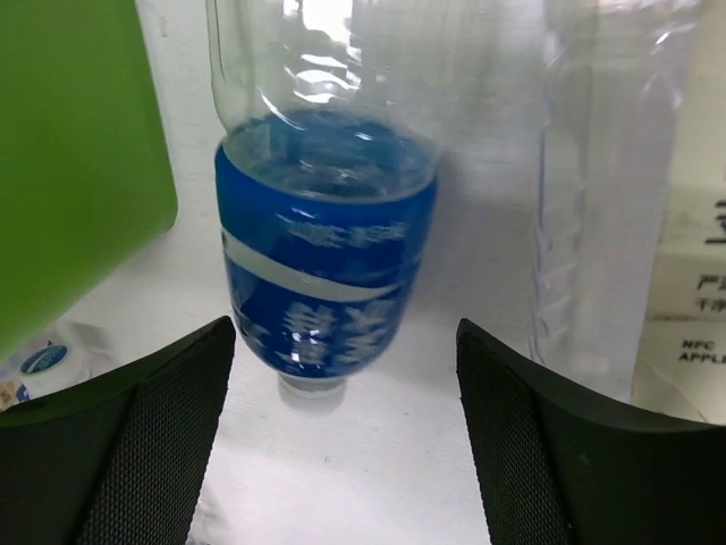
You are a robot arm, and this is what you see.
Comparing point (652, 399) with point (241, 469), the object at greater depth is point (241, 469).
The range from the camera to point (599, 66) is 12.6 cm.
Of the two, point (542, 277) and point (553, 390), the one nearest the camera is point (553, 390).
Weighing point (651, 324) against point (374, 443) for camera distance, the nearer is point (651, 324).
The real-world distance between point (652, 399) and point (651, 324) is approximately 1.8 cm.
